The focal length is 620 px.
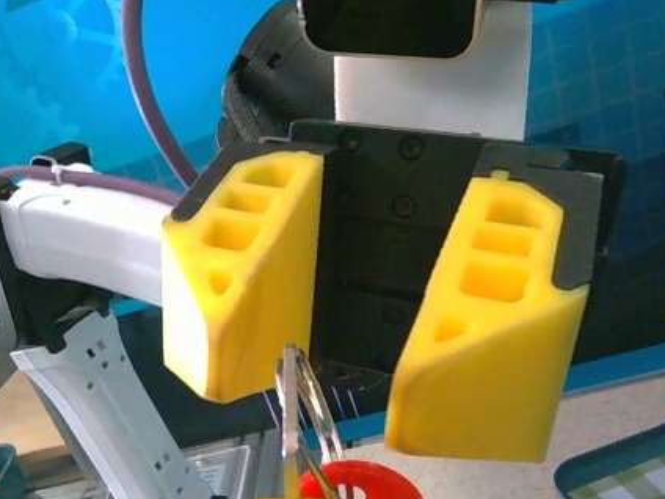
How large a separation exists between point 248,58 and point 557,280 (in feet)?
0.562

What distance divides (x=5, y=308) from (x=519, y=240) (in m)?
0.352

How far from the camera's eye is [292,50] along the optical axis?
241 millimetres

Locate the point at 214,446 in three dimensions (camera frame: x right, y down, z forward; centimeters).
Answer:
(-16.7, 27.7, 83.5)

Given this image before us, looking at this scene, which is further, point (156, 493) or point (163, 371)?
point (163, 371)

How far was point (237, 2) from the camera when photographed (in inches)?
25.85

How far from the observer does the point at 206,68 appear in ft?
2.222

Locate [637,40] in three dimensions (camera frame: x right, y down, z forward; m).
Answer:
(0.313, -0.214, 0.675)

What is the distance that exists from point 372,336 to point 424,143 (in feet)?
0.178

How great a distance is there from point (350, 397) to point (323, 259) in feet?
2.247

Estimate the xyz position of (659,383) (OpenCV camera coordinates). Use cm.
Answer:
(36.7, 15.2, 70.5)

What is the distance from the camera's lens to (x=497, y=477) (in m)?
0.637

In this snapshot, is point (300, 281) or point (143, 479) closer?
point (300, 281)

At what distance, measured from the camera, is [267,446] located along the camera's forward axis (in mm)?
804

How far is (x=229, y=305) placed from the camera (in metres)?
0.104

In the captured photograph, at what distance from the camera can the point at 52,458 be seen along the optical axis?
87.3cm

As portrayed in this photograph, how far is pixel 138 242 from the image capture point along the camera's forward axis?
0.322 meters

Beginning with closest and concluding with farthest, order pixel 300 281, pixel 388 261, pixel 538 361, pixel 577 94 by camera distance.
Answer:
pixel 538 361 → pixel 300 281 → pixel 388 261 → pixel 577 94

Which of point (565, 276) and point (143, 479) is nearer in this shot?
point (565, 276)

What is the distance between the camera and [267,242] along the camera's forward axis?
11.9 cm

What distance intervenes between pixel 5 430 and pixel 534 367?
1088 mm

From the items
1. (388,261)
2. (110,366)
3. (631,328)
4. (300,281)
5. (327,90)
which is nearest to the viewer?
(300,281)
